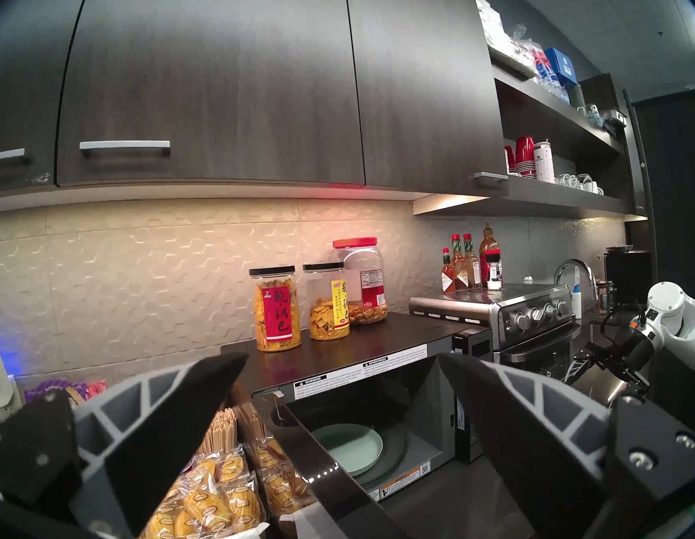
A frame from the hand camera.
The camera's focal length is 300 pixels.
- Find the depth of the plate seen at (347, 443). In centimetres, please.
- 64.6 centimetres
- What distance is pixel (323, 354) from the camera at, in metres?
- 0.564 metres
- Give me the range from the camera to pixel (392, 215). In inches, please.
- 39.7 inches
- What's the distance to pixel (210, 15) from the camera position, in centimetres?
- 39.4 centimetres
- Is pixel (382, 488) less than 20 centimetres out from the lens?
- no
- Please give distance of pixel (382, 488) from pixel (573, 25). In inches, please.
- 123.6 inches
